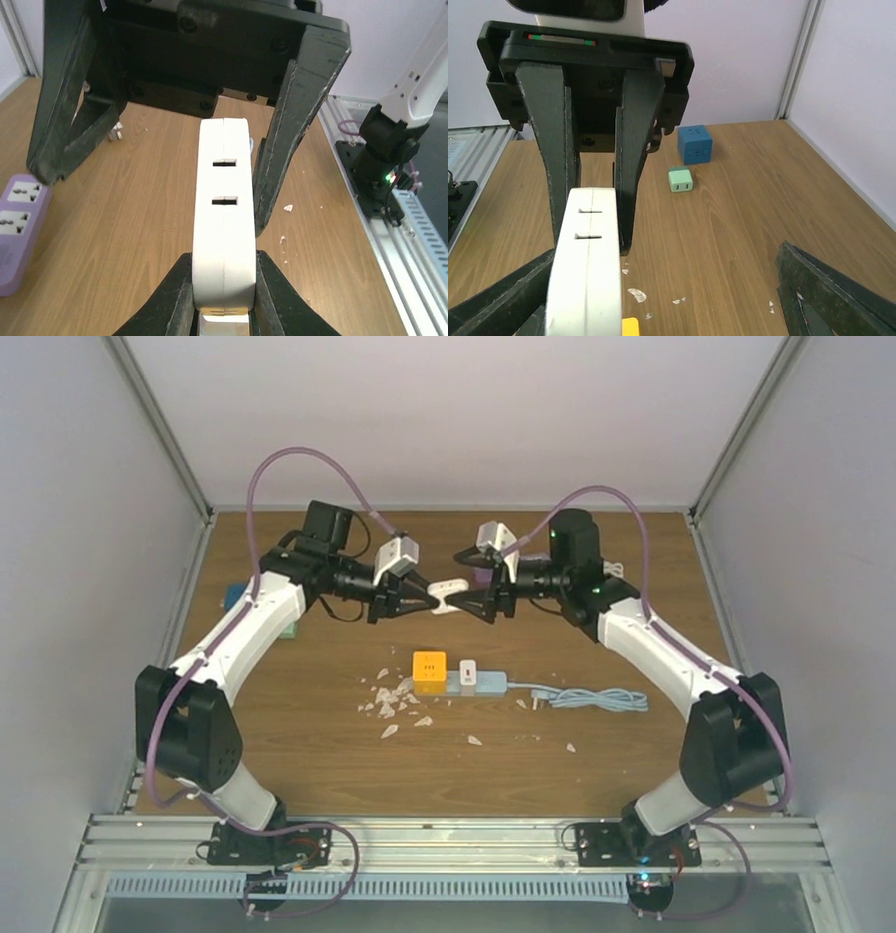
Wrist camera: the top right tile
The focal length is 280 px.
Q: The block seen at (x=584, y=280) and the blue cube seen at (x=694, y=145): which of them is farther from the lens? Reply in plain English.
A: The blue cube sits farther back.
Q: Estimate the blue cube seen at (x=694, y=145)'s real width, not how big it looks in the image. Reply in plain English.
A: About 7.3 cm.
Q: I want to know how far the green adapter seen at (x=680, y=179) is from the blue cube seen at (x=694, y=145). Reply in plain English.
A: That's roughly 8.6 cm.
